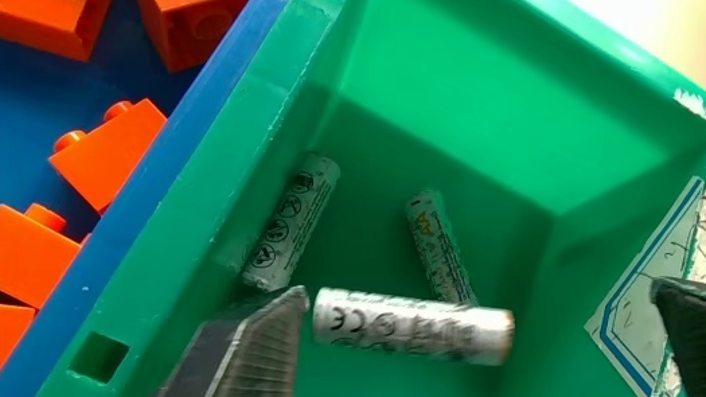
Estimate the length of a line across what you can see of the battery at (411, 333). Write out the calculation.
Real span ≈ 1.4 cm
Edges: (409, 353), (416, 299)
Span in pixels = √((416 - 409)² + (353 - 299)²) = 54 px
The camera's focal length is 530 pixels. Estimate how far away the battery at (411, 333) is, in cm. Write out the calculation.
Depth = focal length · real span / span in pixels = 530 · 1.4 / 54 = 13.7 cm
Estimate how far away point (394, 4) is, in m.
0.148
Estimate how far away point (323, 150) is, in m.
0.187
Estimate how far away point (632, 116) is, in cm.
15.6
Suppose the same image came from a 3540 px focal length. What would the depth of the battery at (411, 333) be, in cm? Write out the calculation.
Depth = focal length · real span / span in pixels = 3540 · 1.4 / 54 = 91.8 cm
